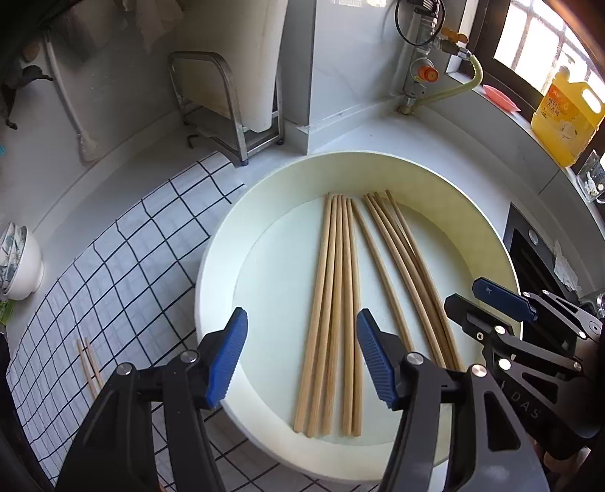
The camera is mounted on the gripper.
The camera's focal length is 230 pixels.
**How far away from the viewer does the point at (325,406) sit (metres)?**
Roughly 0.157m from the viewpoint.

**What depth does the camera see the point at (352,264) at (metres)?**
Around 0.216m.

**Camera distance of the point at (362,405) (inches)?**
Roughly 6.3in.

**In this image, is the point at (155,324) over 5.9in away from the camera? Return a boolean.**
true

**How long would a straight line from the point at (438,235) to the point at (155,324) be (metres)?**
0.337m or so.

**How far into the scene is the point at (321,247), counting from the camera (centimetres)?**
Looks like 22.2cm.

